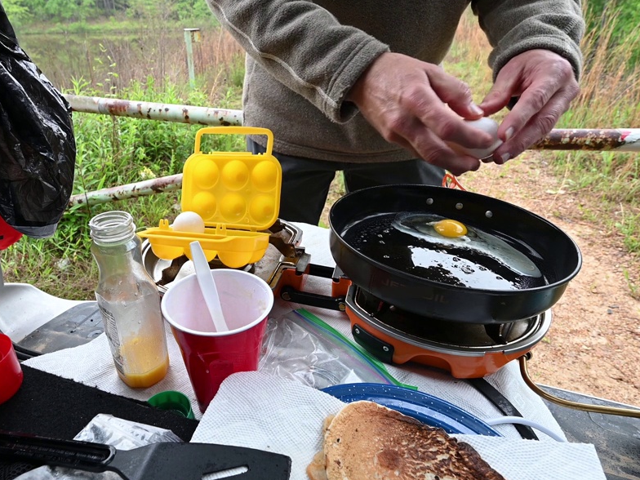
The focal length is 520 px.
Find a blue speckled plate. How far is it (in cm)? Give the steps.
Location: (414, 406)
Opposite edges: (322, 388), (498, 433)
Size in the image = sqrt((498 - 322)^2 + (433 - 388)^2) = 182 px
True size: about 16.1 cm
Depth = focal length * true size / size in the image = 520 * 16.1 / 182 = 46.0 cm
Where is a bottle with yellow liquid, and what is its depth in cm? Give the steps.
Location: (129, 301)
Opposite edges: (108, 211), (145, 387)
Size in the image = sqrt((145 - 108)^2 + (387 - 211)^2) = 180 px
True size: about 16.3 cm
Depth = focal length * true size / size in the image = 520 * 16.3 / 180 = 47.1 cm
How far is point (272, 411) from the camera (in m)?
0.42
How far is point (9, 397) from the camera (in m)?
0.47
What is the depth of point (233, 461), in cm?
37.3
